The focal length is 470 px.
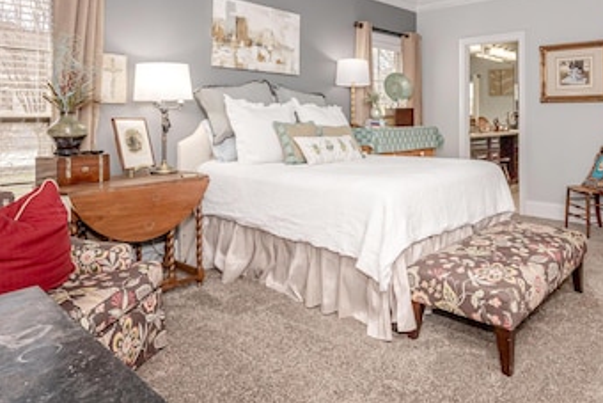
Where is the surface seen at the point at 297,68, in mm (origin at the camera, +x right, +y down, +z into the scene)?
(-19, -1227, 4254)

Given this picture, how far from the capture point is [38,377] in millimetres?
943

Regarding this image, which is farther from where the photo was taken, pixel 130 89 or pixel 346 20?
pixel 346 20

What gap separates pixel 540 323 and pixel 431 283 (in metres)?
0.69

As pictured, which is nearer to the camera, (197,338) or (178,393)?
(178,393)

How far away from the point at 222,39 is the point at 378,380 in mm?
2820

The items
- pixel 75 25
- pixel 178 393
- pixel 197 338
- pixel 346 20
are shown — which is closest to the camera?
pixel 178 393

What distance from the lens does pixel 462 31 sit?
491cm

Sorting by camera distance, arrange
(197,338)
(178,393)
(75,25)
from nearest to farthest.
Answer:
(178,393) < (197,338) < (75,25)

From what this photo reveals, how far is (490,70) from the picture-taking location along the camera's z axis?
9.03 metres

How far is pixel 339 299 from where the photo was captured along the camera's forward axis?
262 centimetres

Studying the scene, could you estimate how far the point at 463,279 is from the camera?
2044 millimetres

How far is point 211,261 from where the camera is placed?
11.6ft

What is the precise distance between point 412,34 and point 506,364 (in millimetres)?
4182

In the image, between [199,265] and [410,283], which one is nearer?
[410,283]

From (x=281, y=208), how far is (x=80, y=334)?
179 centimetres

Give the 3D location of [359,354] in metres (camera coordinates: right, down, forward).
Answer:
(0.29, 0.68, 2.24)

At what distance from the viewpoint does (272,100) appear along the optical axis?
155 inches

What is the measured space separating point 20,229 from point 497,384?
73.8 inches

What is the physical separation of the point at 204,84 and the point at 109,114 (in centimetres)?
72

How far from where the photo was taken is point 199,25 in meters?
3.64

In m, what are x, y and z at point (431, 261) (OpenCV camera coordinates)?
(0.64, 0.29, 2.25)

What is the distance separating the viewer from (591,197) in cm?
404
